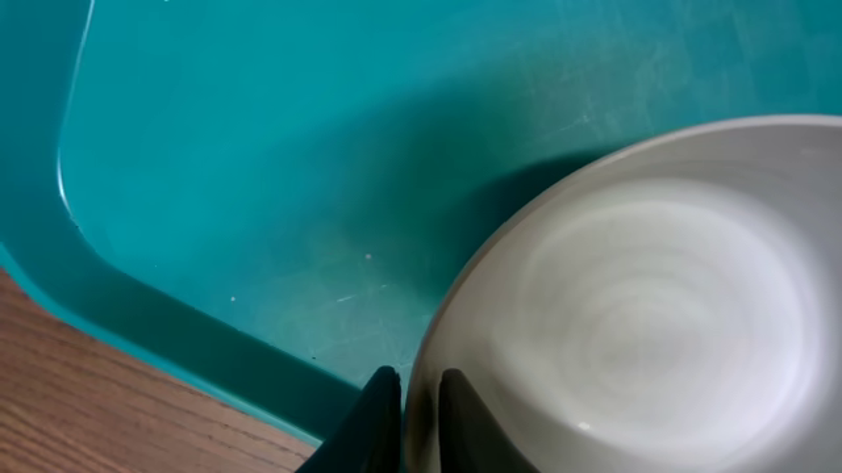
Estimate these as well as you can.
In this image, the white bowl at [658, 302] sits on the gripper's right.
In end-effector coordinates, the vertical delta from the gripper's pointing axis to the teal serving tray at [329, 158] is 0.04 meters up.
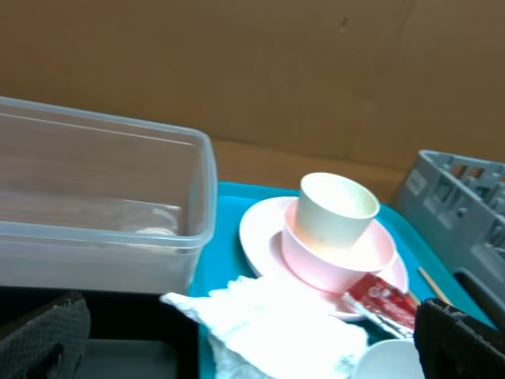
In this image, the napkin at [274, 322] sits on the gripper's right.
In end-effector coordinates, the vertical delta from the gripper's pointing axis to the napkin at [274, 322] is 0.12 meters down.
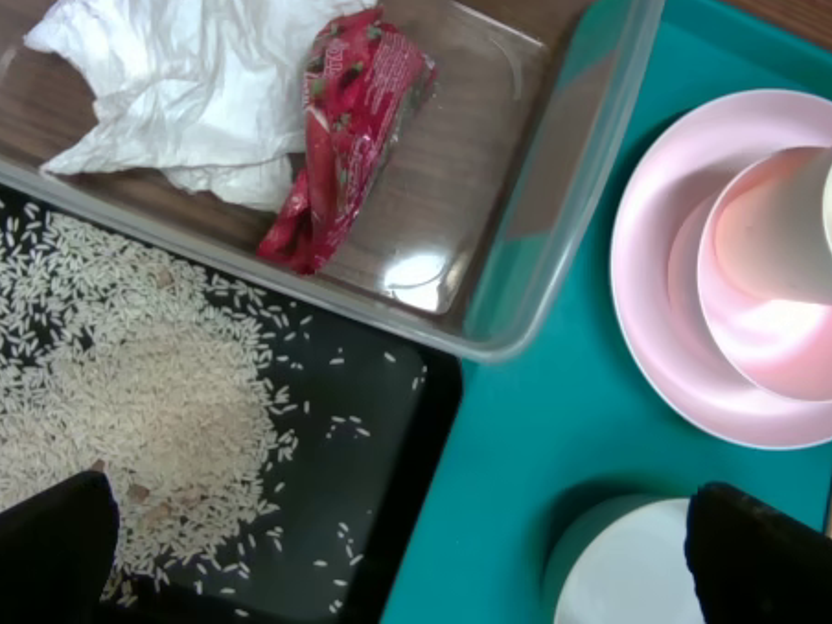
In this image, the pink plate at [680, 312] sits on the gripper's right.
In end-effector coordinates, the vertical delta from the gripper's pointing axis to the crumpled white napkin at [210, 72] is 0.04 meters up.
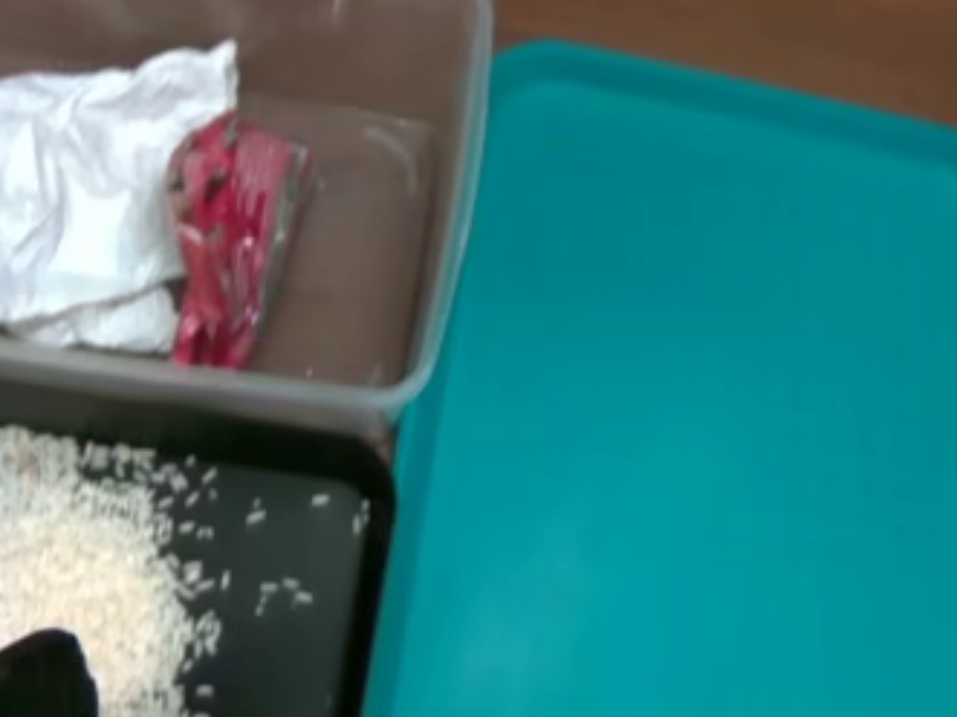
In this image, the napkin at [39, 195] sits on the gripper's left.
